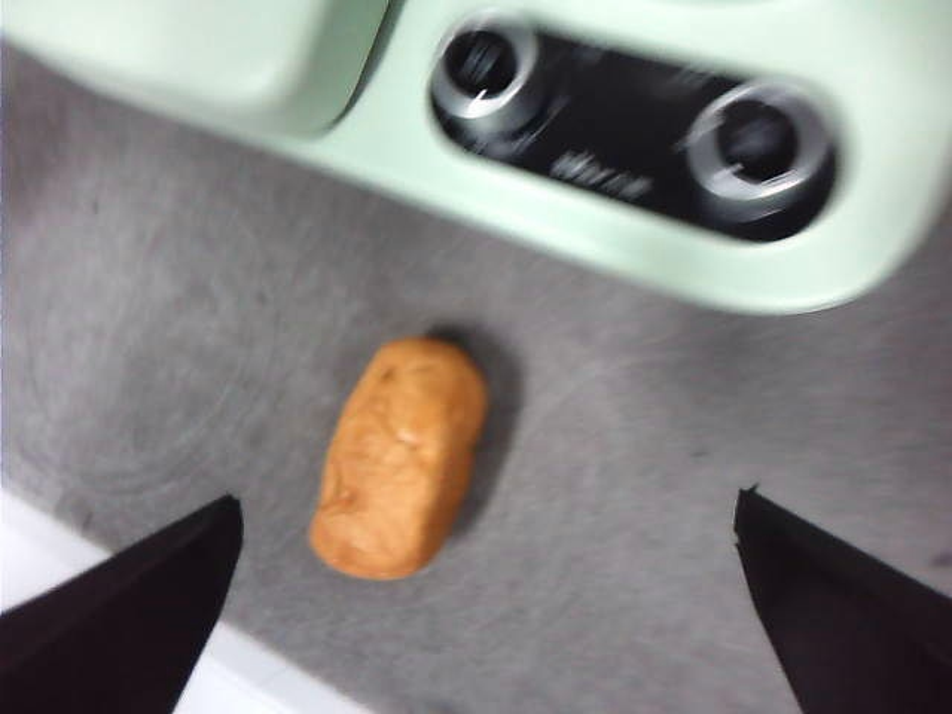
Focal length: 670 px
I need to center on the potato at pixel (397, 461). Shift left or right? I'd say left.
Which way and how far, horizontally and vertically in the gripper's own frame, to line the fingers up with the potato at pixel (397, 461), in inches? Go 1.3 inches to the left and 1.9 inches down.
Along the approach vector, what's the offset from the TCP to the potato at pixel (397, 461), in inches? 4.1 inches from the fingertips.
